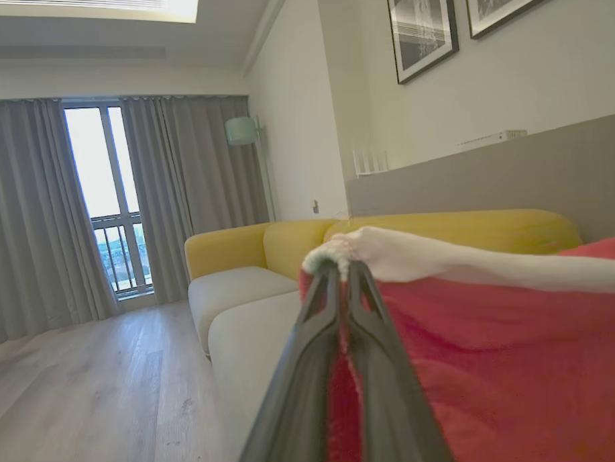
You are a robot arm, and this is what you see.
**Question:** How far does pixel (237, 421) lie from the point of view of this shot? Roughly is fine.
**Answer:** The camera is separated from pixel (237, 421) by 78 centimetres.

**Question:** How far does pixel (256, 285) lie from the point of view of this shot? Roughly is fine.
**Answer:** The camera is separated from pixel (256, 285) by 192 centimetres.

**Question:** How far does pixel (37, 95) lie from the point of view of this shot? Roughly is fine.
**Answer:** The camera is separated from pixel (37, 95) by 299 centimetres.

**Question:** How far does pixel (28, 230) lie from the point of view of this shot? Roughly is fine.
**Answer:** The camera is separated from pixel (28, 230) by 305 centimetres.

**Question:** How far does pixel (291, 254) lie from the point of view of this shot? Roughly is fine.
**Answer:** The camera is separated from pixel (291, 254) by 211 centimetres.

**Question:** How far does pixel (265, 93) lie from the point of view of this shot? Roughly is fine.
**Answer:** The camera is separated from pixel (265, 93) by 313 centimetres.

